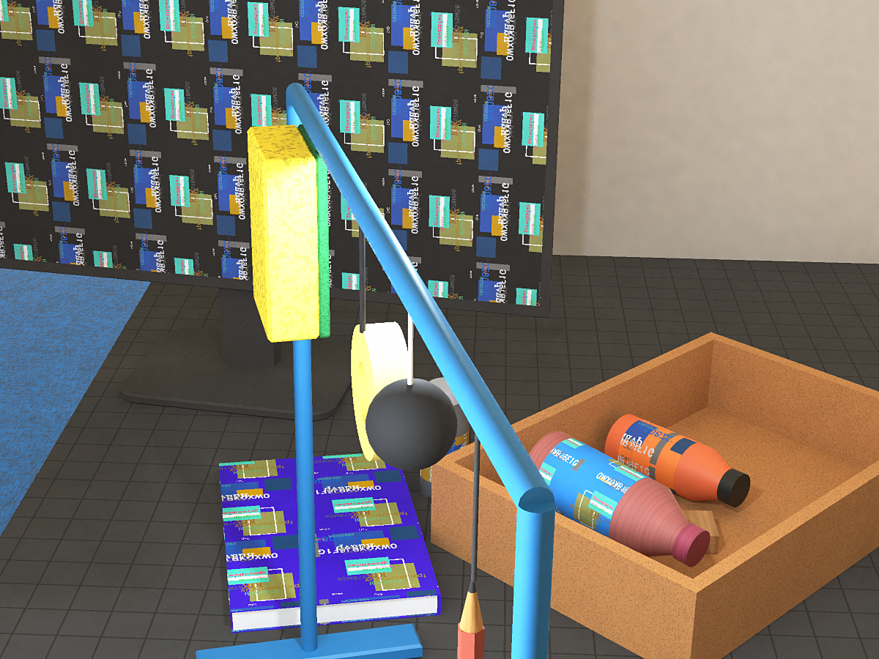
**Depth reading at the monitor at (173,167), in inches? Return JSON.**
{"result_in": 56.6}

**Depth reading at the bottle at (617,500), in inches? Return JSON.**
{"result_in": 44.6}

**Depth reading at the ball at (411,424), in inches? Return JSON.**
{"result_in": 24.7}

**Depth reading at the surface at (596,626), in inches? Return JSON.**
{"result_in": 43.9}

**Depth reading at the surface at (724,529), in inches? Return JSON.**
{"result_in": 49.3}

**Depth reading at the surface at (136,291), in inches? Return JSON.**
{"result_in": 148.2}

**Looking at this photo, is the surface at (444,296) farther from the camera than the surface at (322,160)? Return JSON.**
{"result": true}

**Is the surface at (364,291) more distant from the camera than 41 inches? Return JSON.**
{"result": false}

